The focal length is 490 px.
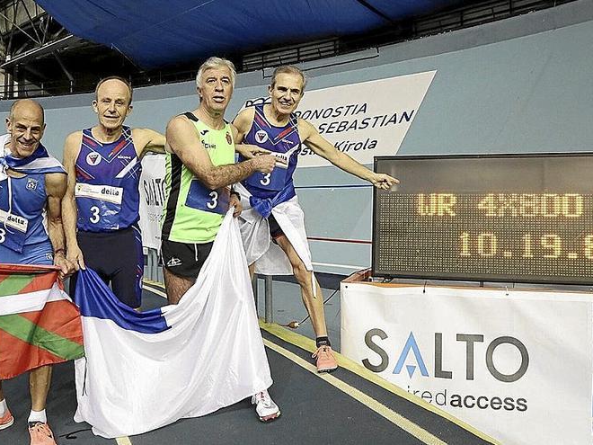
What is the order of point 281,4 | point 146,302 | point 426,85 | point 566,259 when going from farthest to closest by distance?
1. point 281,4
2. point 426,85
3. point 146,302
4. point 566,259

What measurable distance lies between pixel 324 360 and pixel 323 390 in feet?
0.79

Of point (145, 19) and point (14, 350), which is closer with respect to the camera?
point (14, 350)

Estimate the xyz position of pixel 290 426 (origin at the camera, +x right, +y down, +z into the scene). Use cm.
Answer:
(-3, 89, 213)

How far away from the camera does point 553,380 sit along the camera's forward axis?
2361 millimetres

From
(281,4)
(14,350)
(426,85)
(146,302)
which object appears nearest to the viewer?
(14,350)

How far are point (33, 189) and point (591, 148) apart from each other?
214 inches

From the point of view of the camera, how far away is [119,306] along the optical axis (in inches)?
83.3

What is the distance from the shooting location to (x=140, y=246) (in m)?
2.50

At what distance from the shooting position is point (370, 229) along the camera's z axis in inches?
268

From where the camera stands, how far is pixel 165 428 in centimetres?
208

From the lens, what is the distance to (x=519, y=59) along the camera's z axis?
19.3 feet

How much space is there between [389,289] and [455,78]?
4.66 m

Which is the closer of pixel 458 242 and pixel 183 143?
pixel 183 143

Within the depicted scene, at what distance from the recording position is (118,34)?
9951mm

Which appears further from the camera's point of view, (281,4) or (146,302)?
(281,4)

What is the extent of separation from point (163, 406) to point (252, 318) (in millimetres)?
531

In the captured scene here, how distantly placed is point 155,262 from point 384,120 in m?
3.63

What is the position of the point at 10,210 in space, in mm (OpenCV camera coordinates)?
(-1214, -49, 2079)

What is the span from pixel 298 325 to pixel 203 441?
83.1 inches

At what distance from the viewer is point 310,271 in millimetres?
2775

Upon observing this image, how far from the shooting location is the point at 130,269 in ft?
7.92

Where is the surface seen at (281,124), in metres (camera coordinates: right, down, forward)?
(-0.08, -0.54, 2.72)
